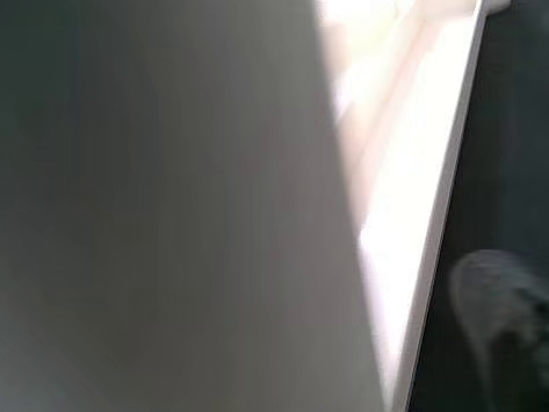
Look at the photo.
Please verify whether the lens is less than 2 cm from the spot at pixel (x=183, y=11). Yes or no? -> no
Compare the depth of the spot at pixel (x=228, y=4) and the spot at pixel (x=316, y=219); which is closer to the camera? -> the spot at pixel (x=228, y=4)
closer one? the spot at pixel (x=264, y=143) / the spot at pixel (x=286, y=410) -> the spot at pixel (x=264, y=143)
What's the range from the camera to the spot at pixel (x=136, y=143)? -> roughly 4.1 cm
